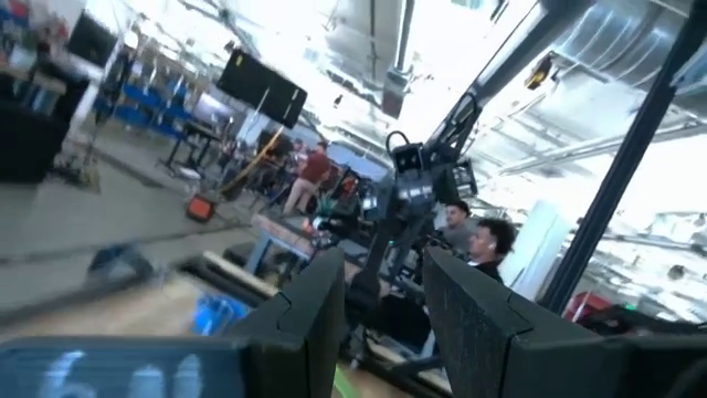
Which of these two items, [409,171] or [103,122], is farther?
[103,122]

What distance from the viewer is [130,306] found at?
1.838 ft

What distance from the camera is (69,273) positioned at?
2.202 m

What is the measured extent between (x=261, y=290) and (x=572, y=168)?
458.5cm

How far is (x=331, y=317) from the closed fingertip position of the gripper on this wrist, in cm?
3.6

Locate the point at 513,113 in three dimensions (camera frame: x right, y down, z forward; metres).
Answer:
(1.717, -0.968, 3.889)

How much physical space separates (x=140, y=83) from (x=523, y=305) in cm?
569.1

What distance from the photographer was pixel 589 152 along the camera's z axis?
389.0cm

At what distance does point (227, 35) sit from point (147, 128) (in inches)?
68.50

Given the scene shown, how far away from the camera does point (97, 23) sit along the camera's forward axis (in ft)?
12.892

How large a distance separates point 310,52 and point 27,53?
3.280 metres

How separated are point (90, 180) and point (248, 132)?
2099 millimetres

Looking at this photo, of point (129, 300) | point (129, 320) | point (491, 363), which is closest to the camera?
point (491, 363)

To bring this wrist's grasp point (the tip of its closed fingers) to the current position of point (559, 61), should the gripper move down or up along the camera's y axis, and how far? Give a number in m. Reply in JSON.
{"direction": "up", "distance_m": 1.212}

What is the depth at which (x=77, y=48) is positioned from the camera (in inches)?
151.56

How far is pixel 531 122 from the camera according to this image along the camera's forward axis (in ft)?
13.454

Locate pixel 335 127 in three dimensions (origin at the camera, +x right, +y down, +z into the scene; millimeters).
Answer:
(-313, -1132, 5465)

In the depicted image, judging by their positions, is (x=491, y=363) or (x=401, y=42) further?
(x=401, y=42)

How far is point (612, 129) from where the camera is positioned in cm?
352.3

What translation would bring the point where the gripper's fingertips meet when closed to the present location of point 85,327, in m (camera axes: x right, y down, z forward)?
(-0.366, 0.147, 0.357)

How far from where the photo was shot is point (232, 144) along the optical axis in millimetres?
5313

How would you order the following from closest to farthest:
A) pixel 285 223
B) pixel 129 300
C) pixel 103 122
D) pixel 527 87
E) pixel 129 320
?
pixel 129 320 → pixel 129 300 → pixel 285 223 → pixel 527 87 → pixel 103 122

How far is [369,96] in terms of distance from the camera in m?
5.404

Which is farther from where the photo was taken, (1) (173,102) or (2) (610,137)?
(1) (173,102)

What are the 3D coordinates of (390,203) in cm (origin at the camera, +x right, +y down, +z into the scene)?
(5.2, 0.3, 53.7)

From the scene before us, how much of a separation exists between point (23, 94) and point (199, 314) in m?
3.887

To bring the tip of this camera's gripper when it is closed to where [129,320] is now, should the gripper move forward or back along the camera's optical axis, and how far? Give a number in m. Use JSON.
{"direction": "forward", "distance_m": 0.420}
